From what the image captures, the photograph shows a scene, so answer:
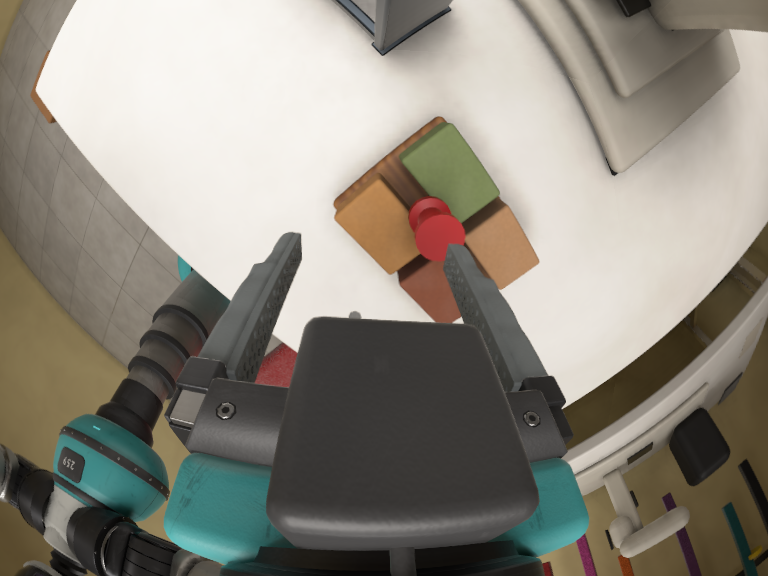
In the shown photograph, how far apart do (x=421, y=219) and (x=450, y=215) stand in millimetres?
38

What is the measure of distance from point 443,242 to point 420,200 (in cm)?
5.8

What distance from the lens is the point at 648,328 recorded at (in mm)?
501

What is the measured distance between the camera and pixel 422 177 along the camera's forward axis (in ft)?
0.922

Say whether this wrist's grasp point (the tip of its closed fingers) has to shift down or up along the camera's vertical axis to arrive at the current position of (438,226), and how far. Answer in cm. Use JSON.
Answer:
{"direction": "up", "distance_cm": 3.1}

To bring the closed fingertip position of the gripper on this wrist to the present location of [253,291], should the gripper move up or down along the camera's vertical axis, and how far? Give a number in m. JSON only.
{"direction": "down", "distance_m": 0.022}

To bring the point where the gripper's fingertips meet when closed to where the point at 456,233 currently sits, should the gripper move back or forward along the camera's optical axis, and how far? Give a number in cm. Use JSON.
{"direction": "forward", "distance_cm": 8.5}

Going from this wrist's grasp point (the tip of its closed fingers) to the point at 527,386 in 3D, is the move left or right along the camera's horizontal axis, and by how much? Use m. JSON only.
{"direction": "right", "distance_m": 0.048}

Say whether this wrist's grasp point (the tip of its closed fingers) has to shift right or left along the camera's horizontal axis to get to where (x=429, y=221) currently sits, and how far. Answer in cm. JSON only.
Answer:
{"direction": "right", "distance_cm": 4.3}

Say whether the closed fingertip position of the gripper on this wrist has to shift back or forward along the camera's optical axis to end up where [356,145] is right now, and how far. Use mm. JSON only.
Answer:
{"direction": "forward", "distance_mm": 146}

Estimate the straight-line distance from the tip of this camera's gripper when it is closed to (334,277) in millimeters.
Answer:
246

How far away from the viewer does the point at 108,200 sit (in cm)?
100.2

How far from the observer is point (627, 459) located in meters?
0.930

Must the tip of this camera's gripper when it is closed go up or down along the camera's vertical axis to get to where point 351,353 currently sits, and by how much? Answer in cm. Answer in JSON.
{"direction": "down", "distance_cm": 3.0}

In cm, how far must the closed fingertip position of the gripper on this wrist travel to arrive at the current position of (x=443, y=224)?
10.3

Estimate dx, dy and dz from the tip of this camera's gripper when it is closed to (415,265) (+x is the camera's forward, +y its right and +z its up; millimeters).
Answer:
(183, 42, 5)

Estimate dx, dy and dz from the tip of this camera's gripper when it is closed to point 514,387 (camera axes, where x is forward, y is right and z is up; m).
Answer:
(-0.084, 0.045, -0.051)

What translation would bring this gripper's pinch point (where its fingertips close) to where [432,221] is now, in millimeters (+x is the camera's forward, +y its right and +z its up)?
(78, 46, 35)

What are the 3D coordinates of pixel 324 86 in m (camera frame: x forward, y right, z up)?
(0.275, -0.065, 0.219)
